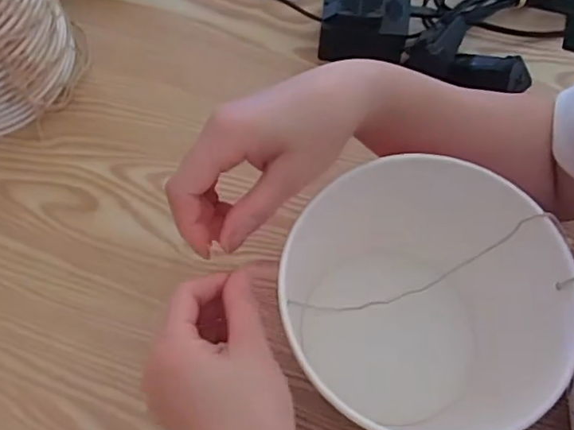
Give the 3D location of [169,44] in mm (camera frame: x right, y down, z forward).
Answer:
(-109, -159, 530)

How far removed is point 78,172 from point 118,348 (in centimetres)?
15.6

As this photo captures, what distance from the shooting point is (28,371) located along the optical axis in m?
0.413

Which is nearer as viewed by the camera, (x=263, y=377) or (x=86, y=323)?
(x=263, y=377)

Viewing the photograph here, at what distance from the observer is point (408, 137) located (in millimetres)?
342

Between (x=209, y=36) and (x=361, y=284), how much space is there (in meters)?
0.273

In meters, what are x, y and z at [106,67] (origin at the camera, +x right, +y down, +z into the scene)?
(-0.166, -0.135, 0.524)

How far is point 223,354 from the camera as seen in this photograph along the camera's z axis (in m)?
0.276

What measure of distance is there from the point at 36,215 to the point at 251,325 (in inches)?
10.23

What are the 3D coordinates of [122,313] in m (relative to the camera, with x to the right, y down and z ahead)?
(-0.126, 0.076, 0.435)

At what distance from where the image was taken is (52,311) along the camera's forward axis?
432mm

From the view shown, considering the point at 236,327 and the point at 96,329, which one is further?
the point at 96,329

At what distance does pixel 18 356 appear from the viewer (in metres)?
0.418

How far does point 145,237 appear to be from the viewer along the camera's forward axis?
46.0 centimetres

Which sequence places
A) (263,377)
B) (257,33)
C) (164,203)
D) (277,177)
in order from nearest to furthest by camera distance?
(263,377)
(277,177)
(164,203)
(257,33)

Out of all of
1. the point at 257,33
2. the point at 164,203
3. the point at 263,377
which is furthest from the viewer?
the point at 257,33

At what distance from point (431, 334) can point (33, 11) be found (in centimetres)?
38.2

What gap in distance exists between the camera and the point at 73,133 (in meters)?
0.492

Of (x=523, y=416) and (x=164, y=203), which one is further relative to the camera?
(x=164, y=203)

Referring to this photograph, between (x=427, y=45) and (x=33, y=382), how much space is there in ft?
1.329

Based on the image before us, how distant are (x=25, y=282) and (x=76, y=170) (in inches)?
4.01

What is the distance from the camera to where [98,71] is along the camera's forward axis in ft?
1.709

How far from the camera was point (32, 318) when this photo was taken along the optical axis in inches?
16.90
